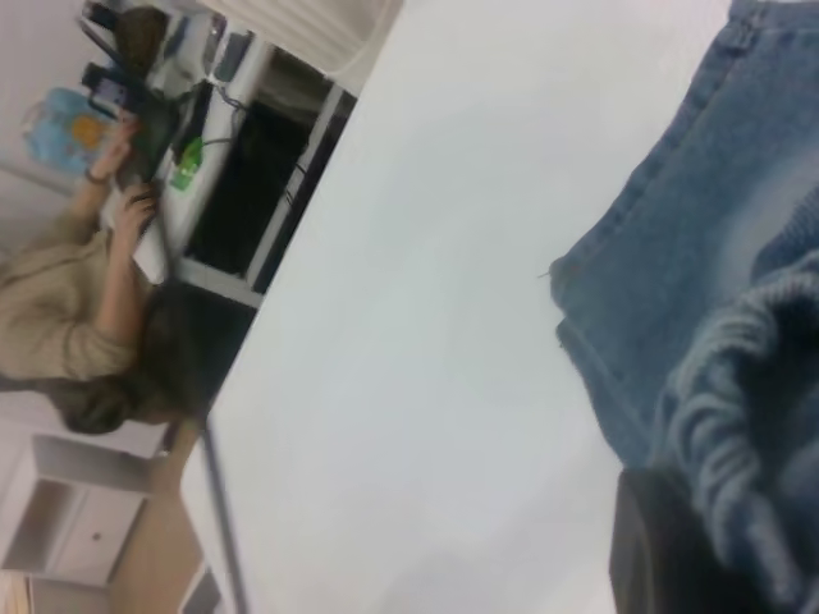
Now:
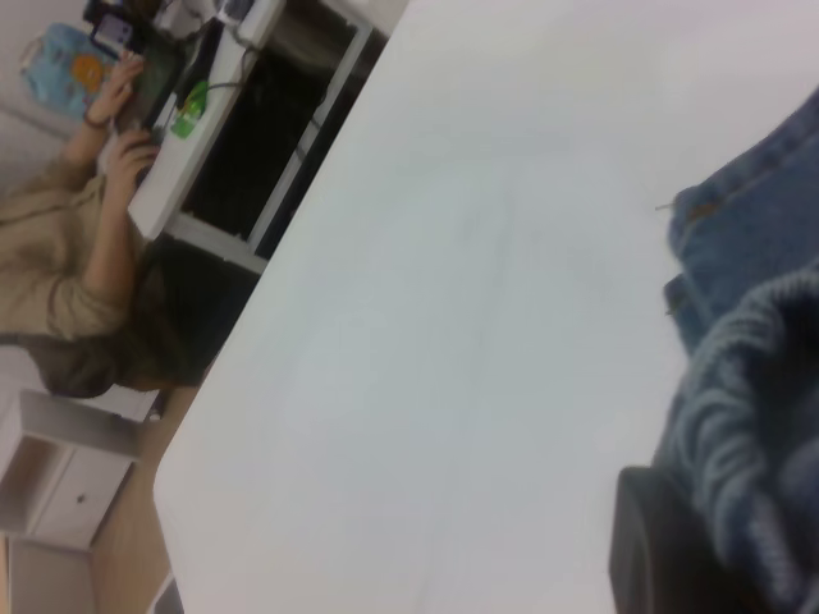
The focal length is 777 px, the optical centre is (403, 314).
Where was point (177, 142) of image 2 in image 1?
[176, 194]
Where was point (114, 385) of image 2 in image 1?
[127, 420]
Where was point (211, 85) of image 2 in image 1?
[205, 141]
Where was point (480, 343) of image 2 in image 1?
[425, 343]
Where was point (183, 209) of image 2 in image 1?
[185, 253]
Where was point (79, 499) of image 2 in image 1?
[95, 537]
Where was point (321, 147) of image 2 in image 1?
[307, 190]
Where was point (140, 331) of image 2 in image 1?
[149, 369]
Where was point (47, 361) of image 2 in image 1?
[65, 401]
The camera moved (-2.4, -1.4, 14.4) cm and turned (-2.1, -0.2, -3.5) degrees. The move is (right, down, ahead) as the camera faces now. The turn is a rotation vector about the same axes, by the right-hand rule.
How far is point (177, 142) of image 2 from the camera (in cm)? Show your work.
In image 1: (176, 194)
Lens distortion: small
Corrected for the turn = (176, 194) rotated by (2.1, 0.2, 3.5) degrees = (186, 151)
Parallax in x = 186 - 177 = 9 px, too small to triangulate
Depth ~ 152.6 cm
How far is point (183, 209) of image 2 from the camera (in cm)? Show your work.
In image 1: (185, 253)
Lens distortion: small
Corrected for the turn = (185, 253) rotated by (2.1, 0.2, 3.5) degrees = (192, 211)
Parallax in x = 192 - 183 = 9 px, too small to triangulate
Depth ~ 152.0 cm
